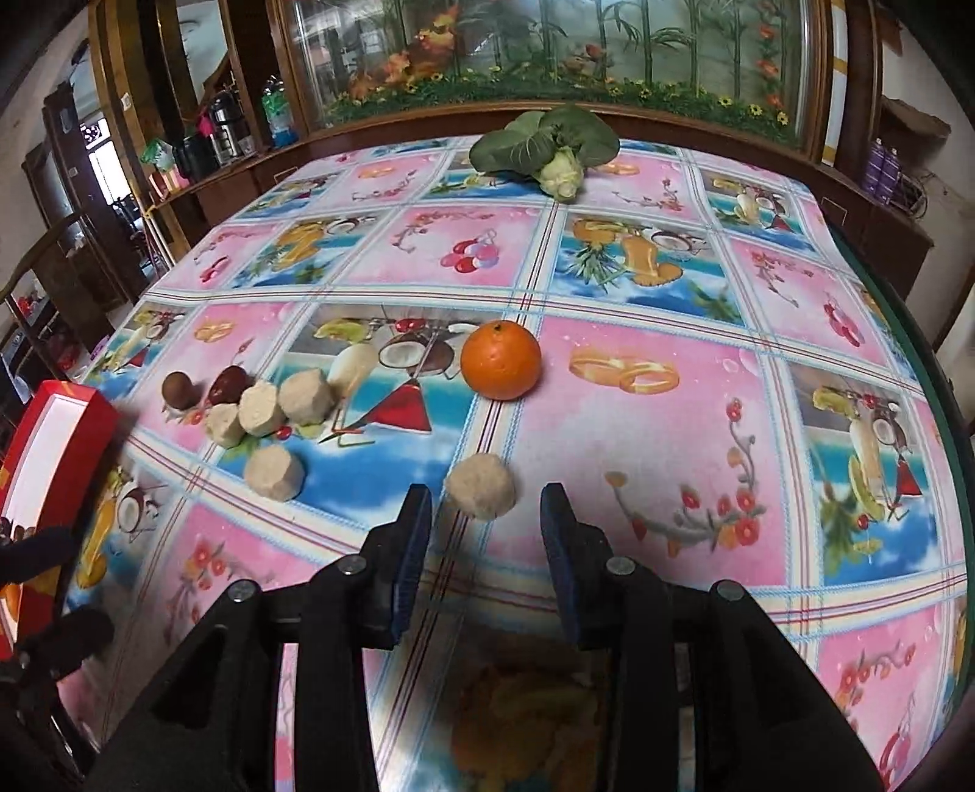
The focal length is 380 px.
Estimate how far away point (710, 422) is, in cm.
14.5
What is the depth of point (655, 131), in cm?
79.5
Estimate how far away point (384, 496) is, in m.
0.141
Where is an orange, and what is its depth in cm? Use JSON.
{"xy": [499, 356], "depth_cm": 14.4}
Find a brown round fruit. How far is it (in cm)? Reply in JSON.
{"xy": [177, 386], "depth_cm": 17.3}
